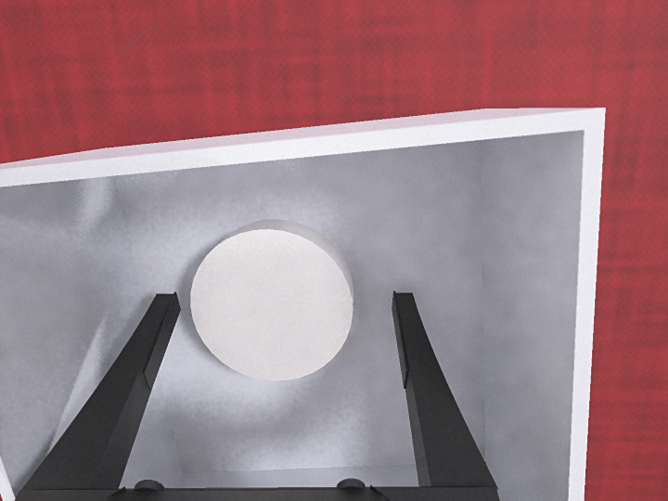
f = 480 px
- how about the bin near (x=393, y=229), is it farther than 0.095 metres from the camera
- Yes
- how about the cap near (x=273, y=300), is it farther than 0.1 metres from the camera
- Yes
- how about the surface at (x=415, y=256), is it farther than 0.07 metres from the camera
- Yes
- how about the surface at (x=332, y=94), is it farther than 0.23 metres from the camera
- No
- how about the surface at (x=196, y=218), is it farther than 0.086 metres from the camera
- Yes
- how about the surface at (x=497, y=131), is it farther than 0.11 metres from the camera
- No
